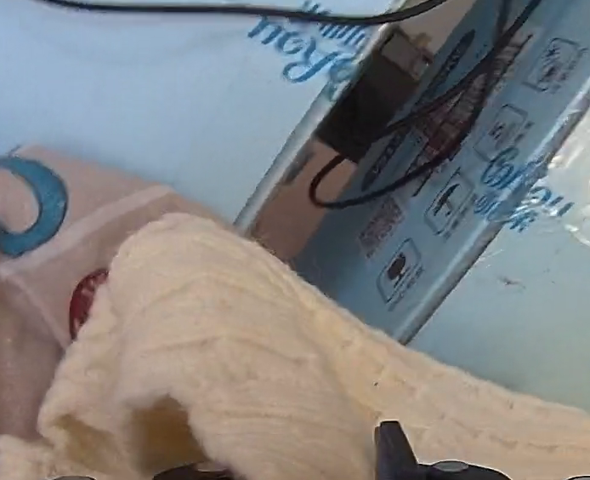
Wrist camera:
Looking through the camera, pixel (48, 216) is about 0.200 m away.
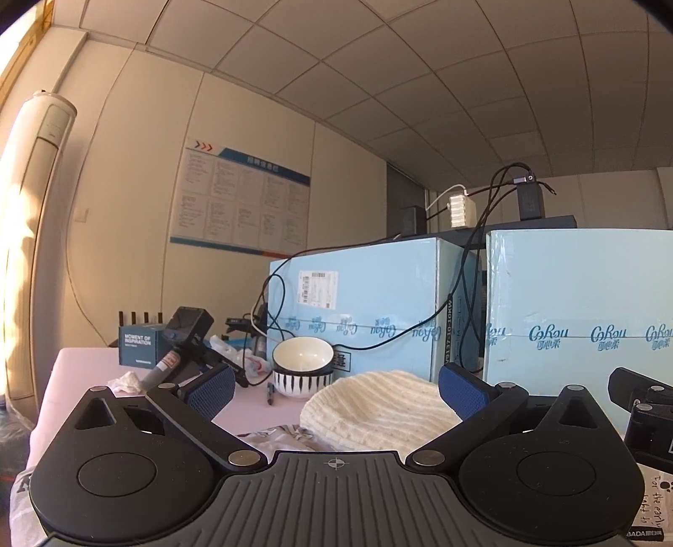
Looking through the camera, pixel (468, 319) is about 0.426 m away.
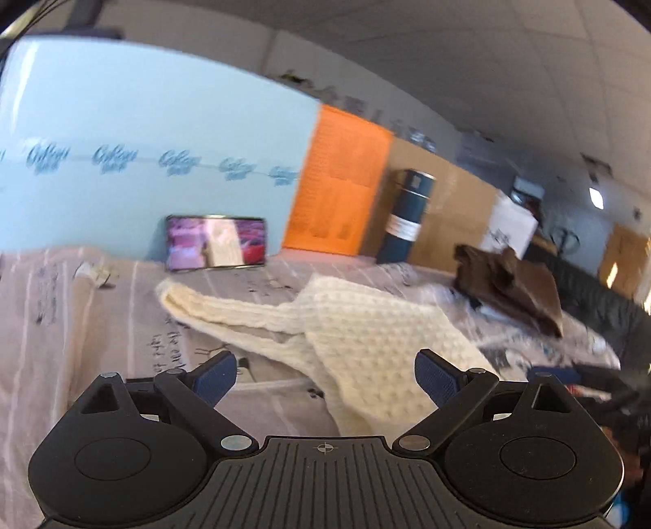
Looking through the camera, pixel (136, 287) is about 0.279 m away.
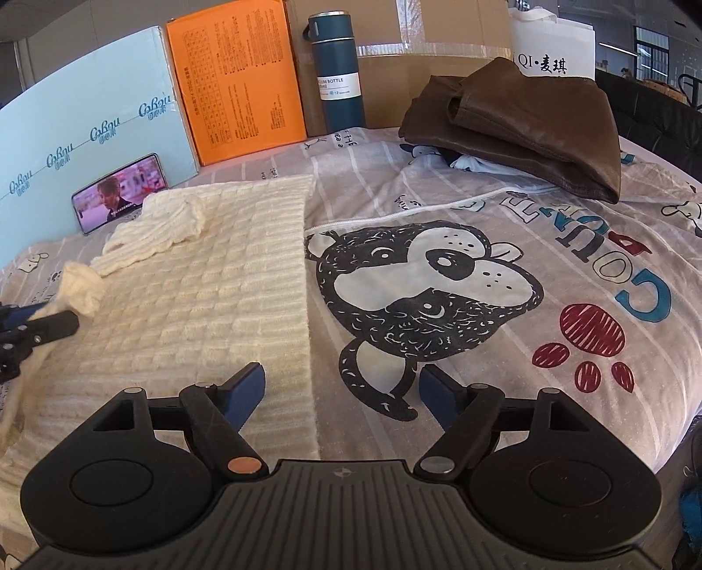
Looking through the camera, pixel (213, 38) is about 0.384 m away.
